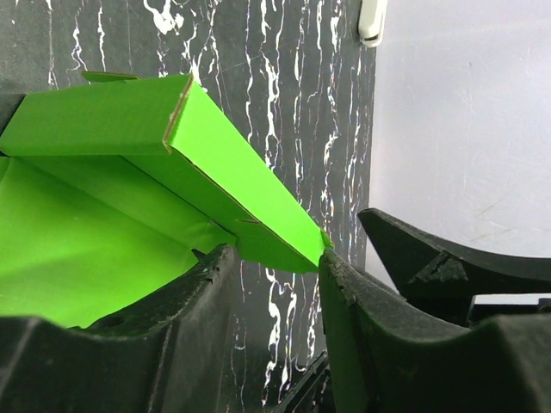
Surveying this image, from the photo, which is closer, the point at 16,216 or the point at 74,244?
the point at 16,216

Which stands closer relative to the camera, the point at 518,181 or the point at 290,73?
the point at 290,73

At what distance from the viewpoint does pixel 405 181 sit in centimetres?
68.1

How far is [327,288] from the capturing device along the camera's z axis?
114mm

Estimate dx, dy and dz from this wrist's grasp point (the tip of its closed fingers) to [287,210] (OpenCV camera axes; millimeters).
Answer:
(6, -17, 17)

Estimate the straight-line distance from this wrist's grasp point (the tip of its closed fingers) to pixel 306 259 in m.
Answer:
0.045

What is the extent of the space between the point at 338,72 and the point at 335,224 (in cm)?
19.9

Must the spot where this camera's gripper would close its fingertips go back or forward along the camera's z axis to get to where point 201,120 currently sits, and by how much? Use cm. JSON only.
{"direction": "back", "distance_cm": 3.8}

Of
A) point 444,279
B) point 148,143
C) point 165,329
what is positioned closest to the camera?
point 165,329

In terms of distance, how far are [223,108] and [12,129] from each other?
14.3 centimetres

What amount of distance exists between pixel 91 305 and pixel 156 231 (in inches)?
2.01

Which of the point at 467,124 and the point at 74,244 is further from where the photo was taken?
the point at 467,124

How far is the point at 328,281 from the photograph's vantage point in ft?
0.367

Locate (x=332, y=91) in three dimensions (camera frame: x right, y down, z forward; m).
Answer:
(0.072, -0.143, 0.464)

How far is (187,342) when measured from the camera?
74mm

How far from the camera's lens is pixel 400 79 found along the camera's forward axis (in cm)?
67.7

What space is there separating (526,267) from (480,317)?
4.3cm

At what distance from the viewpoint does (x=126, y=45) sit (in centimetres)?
18.3

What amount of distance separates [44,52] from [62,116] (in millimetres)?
45

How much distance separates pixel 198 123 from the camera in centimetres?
11.0

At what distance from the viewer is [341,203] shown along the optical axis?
529mm

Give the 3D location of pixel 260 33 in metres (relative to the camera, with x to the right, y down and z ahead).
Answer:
(-0.012, -0.138, 0.297)

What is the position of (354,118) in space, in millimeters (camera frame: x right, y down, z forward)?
(119, -133, 561)

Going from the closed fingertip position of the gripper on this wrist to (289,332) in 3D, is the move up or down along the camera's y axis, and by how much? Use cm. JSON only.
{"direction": "down", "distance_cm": 11.4}

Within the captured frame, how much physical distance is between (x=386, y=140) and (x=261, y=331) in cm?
48.2

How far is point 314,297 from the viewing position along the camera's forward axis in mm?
452

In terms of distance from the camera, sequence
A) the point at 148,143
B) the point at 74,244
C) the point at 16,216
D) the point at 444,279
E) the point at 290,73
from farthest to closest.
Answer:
the point at 290,73 → the point at 444,279 → the point at 74,244 → the point at 16,216 → the point at 148,143
